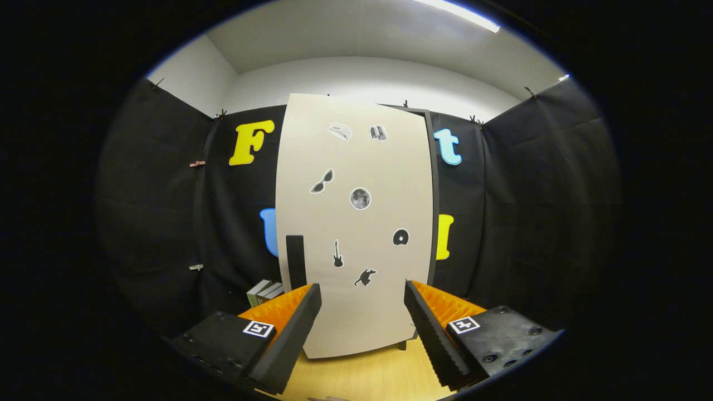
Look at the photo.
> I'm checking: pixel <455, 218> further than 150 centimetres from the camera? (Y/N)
N
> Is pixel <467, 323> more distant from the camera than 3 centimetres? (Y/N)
Y
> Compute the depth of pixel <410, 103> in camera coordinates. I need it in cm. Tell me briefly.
Maybe 98.9 centimetres.
